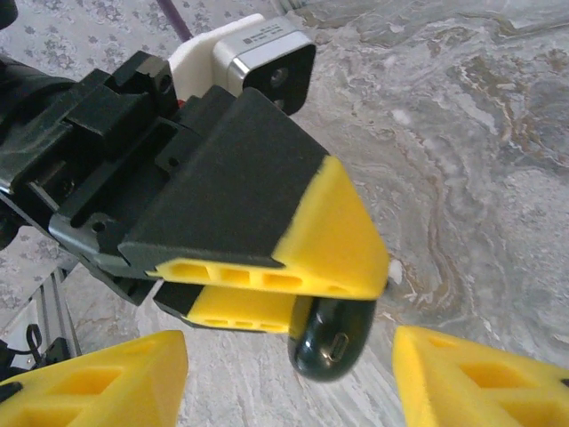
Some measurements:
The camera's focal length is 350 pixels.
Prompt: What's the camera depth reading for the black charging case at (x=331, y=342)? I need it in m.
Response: 0.10 meters

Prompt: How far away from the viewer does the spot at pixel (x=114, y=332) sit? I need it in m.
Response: 0.45 meters

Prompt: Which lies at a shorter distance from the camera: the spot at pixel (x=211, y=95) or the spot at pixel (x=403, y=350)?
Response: the spot at pixel (x=403, y=350)

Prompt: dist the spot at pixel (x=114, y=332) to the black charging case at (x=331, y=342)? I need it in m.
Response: 0.44 meters

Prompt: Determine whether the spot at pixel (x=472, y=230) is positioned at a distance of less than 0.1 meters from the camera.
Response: no

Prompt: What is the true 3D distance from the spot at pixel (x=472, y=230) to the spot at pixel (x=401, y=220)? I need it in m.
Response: 0.06 meters

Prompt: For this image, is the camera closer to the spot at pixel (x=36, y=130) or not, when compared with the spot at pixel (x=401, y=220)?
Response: yes

